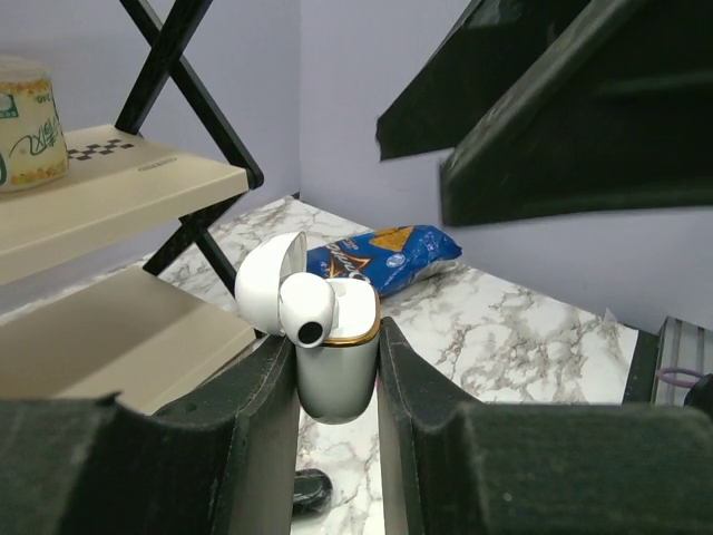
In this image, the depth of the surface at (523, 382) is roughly 21.1 inches.
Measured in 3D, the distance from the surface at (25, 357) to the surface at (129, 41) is 16.8 inches.
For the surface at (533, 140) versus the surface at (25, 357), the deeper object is the surface at (25, 357).
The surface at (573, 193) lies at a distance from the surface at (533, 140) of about 0.6 inches.
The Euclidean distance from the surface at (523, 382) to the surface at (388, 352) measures 19.0 inches.
